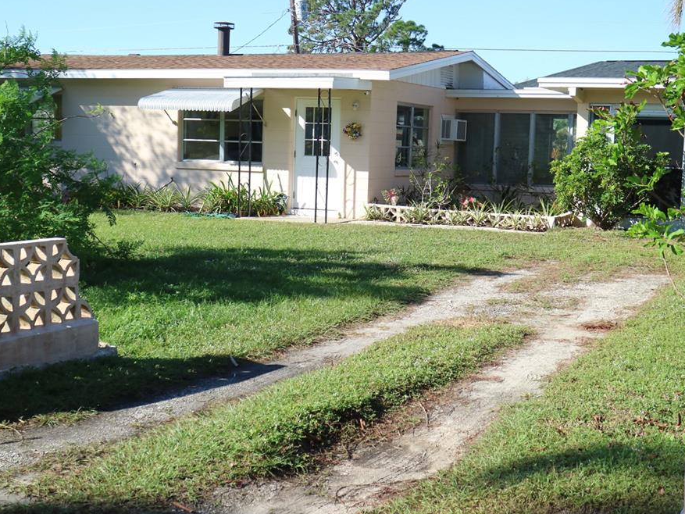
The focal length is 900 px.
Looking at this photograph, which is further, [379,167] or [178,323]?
[379,167]

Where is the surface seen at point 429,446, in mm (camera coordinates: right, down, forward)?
(508, 1100, 5204)

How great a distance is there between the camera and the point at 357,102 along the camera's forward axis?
17.8 metres

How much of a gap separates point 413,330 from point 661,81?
3.35 m

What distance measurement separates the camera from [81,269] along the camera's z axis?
392 inches

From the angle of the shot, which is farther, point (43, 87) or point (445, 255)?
point (445, 255)

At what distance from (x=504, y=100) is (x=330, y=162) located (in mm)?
4639

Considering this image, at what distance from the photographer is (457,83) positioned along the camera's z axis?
21223 mm

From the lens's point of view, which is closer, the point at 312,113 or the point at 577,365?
the point at 577,365

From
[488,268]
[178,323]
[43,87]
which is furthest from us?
[488,268]

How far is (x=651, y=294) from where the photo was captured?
1025 centimetres

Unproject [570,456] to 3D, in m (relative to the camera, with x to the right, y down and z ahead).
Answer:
(1.22, 1.07, 4.79)

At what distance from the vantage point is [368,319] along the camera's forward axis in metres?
8.59

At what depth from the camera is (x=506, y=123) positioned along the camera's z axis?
20460mm

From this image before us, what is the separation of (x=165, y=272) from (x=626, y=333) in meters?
5.15

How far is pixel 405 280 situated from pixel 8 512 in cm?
694

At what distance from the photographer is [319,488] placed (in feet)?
15.0

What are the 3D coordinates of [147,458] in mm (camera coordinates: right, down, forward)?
(-1037, 1068, 4773)

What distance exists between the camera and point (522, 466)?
15.3ft

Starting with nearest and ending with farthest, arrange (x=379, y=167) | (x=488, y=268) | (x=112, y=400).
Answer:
(x=112, y=400) → (x=488, y=268) → (x=379, y=167)

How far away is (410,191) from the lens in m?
19.2

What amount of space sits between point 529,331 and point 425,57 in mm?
12224

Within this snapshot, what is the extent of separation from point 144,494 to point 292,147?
14662mm
